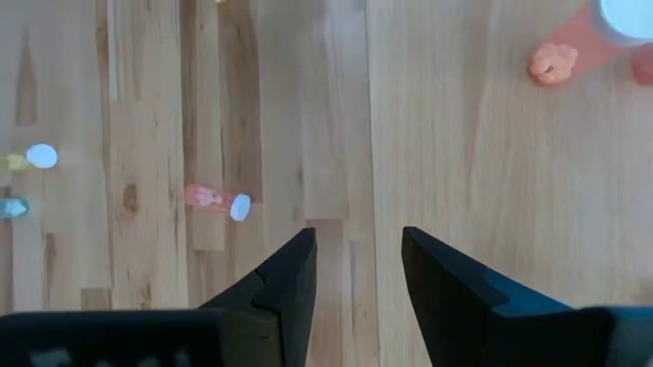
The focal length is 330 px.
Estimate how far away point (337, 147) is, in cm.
33.0
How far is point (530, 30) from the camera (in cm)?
16.9
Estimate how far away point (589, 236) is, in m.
0.165
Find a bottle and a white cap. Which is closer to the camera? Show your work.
Bottle: pixel (14, 207), depth ≈ 37.0 cm
White cap: pixel (241, 204), depth ≈ 33.6 cm
Comparison: 33.6 < 37.0
Closer: white cap
